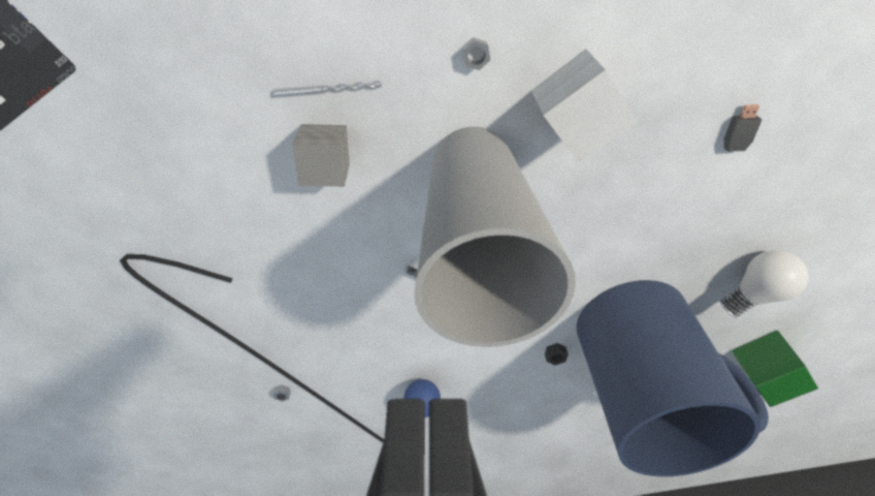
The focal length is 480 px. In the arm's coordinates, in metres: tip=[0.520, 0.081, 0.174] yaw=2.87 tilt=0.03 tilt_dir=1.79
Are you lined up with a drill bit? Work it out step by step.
Drill bit: at (323, 88)
Where the gripper would land: (423, 102)
Error right in the picture ≈ -0.052 m
Error up in the picture ≈ 0.008 m
Picture right, in the arm's axes = (cos(yaw), sin(yaw)) = (cos(2.87), sin(2.87)) = (-0.963, 0.268)
Picture up, in the arm's axes = (-sin(yaw), cos(yaw)) = (-0.268, -0.963)
Move = error right × picture right + error up × picture up = -0.052 × (-0.963, 0.268) + 0.008 × (-0.268, -0.963) = (0.048, -0.022) m
Goal = tip + move = (0.520, 0.081) + (0.048, -0.022) = (0.568, 0.059) m
Length of the move = √(0.048² + (-0.022)²) = 0.053 m
Lined up (within 0.02 m)? 0.053 ≥ 0.02, so no
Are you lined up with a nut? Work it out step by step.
Nut: at (480, 62)
Where the gripper would land: (423, 102)
Error right in the picture ≈ 0.029 m
Error up in the picture ≈ 0.023 m
Picture right, in the arm's axes = (cos(yaw), sin(yaw)) = (cos(2.87), sin(2.87)) = (-0.963, 0.268)
Picture up, in the arm's axes = (-sin(yaw), cos(yaw)) = (-0.268, -0.963)
Move = error right × picture right + error up × picture up = 0.029 × (-0.963, 0.268) + 0.023 × (-0.268, -0.963) = (-0.034, -0.014) m
Goal = tip + move = (0.520, 0.081) + (-0.034, -0.014) = (0.486, 0.067) m
Length of the move = √((-0.034)² + (-0.014)²) = 0.037 m
Lined up (within 0.02 m)? 0.037 ≥ 0.02, so no
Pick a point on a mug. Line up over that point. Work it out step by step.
Mug: at (663, 375)
Where the gripper would land: (423, 102)
Error right in the picture ≈ 0.142 m
Error up in the picture ≈ -0.134 m
Picture right, in the arm's axes = (cos(yaw), sin(yaw)) = (cos(2.87), sin(2.87)) = (-0.963, 0.268)
Picture up, in the arm's axes = (-sin(yaw), cos(yaw)) = (-0.268, -0.963)
Move = error right × picture right + error up × picture up = 0.142 × (-0.963, 0.268) + (-0.134) × (-0.268, -0.963) = (-0.101, 0.167) m
Goal = tip + move = (0.520, 0.081) + (-0.101, 0.167) = (0.419, 0.248) m
Length of the move = √((-0.101)² + 0.167²) = 0.195 m
Already lined up (within 0.02 m)? 0.195 ≥ 0.02, so no
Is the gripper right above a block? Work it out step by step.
Block: at (321, 155)
Where the gripper would land: (423, 102)
Error right in the picture ≈ -0.053 m
Error up in the picture ≈ -0.019 m
Picture right, in the arm's axes = (cos(yaw), sin(yaw)) = (cos(2.87), sin(2.87)) = (-0.963, 0.268)
Picture up, in the arm's axes = (-sin(yaw), cos(yaw)) = (-0.268, -0.963)
Move = error right × picture right + error up × picture up = -0.053 × (-0.963, 0.268) + (-0.019) × (-0.268, -0.963) = (0.056, 0.004) m
Goal = tip + move = (0.520, 0.081) + (0.056, 0.004) = (0.576, 0.085) m
Length of the move = √(0.056² + 0.004²) = 0.056 m
Lined up (within 0.02 m)? 0.056 ≥ 0.02, so no
